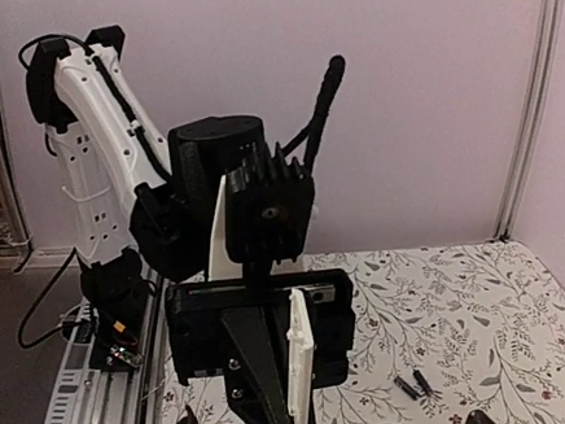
- Need the closer of the point at x=406, y=27 and the point at x=319, y=164 to the camera.
- The point at x=406, y=27.
- Nearer to camera: the point at x=552, y=257, or the point at x=61, y=21?
- The point at x=61, y=21.
- which is deeper the point at x=248, y=193 or the point at x=157, y=412
- That would be the point at x=157, y=412.
